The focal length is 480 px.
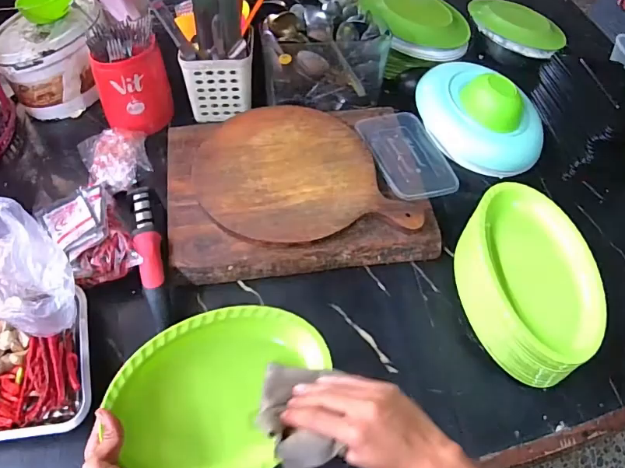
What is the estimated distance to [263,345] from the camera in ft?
1.599

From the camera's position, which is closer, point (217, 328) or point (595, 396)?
point (217, 328)

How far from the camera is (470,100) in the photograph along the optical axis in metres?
0.736

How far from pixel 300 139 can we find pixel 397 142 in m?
0.156

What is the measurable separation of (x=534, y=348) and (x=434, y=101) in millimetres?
445

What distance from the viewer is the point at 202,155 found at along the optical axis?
697mm

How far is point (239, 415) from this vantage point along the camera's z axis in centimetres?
44.1

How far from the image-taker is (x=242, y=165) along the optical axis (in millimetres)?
684

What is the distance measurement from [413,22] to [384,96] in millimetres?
166

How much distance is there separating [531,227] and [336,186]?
0.272m

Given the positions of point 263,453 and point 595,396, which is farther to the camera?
point 595,396

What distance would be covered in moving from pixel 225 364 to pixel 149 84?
1.586 feet

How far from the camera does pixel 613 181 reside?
81.0cm

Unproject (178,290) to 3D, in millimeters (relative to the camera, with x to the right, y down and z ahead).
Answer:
(-171, 70, 591)

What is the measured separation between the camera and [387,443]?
39.2cm

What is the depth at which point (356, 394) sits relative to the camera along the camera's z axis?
1.397 ft

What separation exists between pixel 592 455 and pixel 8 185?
5.947 feet

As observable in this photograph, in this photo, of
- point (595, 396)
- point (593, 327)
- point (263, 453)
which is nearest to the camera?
point (263, 453)

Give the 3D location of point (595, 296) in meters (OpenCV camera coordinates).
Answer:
(0.353, 0.064, 0.514)

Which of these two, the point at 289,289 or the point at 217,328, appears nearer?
the point at 217,328

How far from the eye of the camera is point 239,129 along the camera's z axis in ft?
2.377

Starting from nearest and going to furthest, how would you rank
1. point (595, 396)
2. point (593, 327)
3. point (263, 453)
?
point (263, 453)
point (593, 327)
point (595, 396)

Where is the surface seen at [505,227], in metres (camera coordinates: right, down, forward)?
(0.243, -0.014, 0.567)
